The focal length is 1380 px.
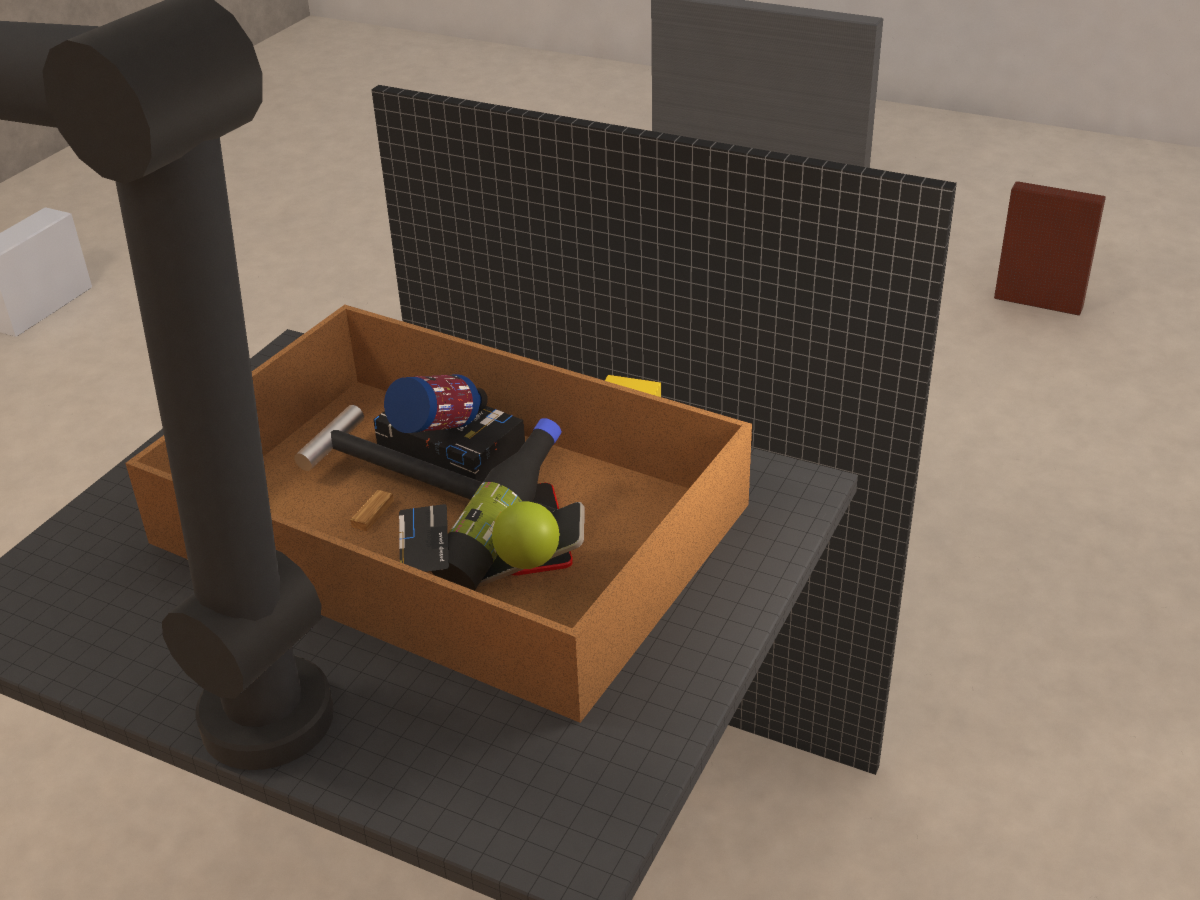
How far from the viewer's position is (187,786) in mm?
2473

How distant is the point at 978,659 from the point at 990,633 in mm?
80

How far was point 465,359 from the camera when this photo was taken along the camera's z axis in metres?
1.78

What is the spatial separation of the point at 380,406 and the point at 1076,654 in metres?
1.52

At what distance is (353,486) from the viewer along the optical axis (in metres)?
1.73

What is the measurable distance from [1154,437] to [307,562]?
2362 millimetres

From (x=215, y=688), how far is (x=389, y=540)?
0.36 metres

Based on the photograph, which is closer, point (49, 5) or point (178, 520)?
point (178, 520)

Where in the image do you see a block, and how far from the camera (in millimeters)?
(372, 510), 1664 millimeters

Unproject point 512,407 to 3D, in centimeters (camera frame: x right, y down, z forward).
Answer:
(-11.3, -5.5, 178.6)

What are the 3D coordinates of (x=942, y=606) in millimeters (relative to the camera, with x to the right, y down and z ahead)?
(690, 315, 2787)

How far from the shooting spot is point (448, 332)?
2.32 meters

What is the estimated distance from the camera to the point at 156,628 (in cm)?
153.4

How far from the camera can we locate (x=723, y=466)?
61.52 inches

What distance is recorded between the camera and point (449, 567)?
1.52m

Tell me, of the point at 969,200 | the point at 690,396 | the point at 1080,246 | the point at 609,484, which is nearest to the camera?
the point at 609,484

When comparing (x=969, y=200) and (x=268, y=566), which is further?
(x=969, y=200)

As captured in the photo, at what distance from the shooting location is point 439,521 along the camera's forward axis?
1546 millimetres

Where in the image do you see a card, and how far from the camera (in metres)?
[424, 538], 1.534 metres
